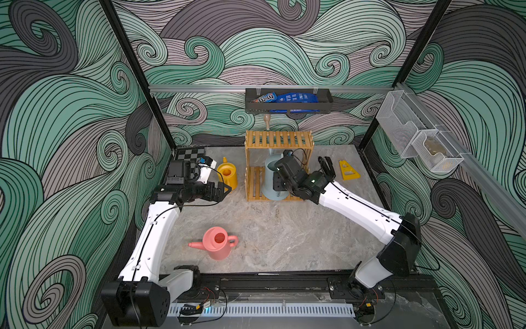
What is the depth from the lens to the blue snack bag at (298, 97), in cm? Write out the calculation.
Real size ≈ 19.9 cm
Opposite edges: (277, 97), (318, 97)
Size in pixels = 318 - 277 = 41 px
Focal length ≈ 200 px
Distance = focal length × real size / size in pixels = 200 × 19.9 / 41 = 97.1 cm
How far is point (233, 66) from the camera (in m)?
0.912
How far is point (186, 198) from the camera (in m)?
0.567
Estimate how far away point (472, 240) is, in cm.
63.6
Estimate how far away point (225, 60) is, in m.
0.890
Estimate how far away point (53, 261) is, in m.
0.543
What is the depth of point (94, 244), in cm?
68.1
